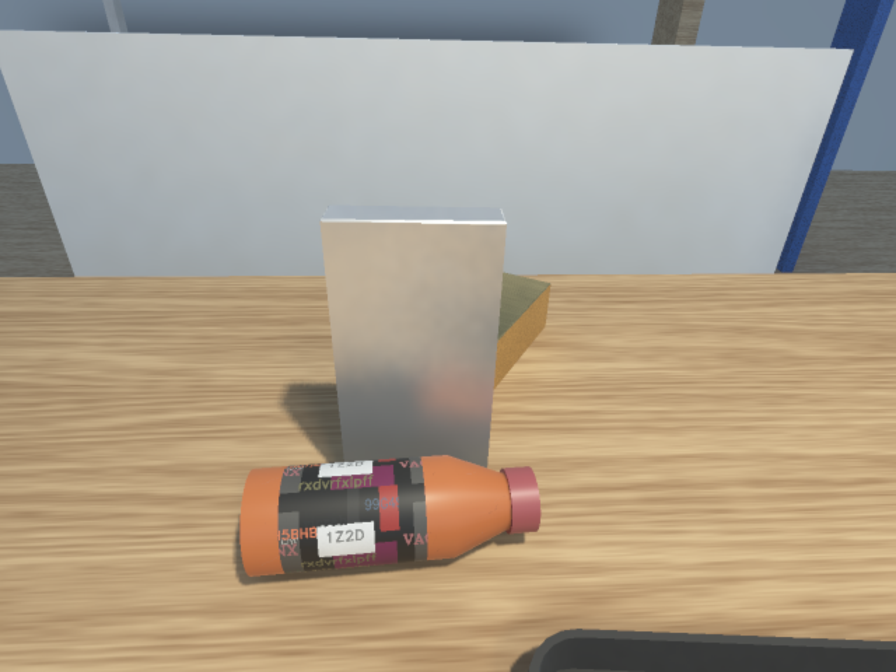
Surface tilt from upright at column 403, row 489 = 69 degrees
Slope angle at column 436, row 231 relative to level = 90 degrees
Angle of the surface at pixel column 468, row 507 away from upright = 40 degrees
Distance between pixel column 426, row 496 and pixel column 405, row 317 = 0.08m
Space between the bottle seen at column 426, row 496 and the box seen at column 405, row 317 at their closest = 0.01m
